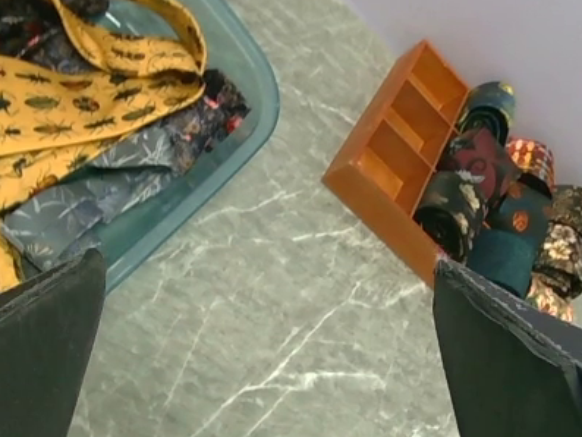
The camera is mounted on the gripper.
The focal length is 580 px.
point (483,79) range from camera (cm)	73.8
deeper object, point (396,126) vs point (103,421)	point (396,126)
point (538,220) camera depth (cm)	66.9
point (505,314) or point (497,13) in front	point (505,314)
